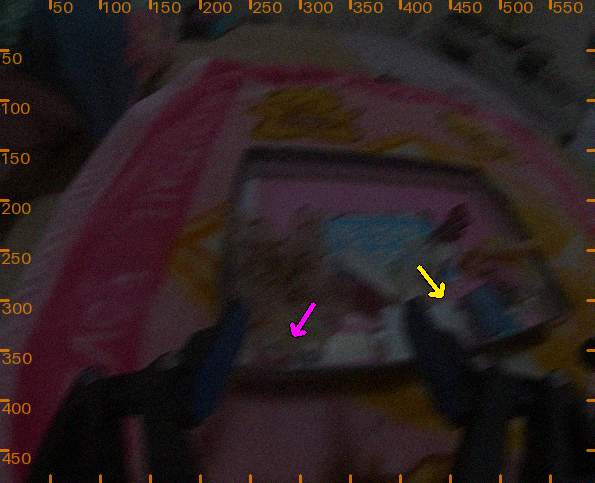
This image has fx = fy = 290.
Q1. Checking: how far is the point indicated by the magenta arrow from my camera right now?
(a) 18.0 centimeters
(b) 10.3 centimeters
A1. (a)

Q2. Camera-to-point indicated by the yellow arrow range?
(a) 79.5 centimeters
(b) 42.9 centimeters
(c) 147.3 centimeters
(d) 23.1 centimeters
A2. (d)

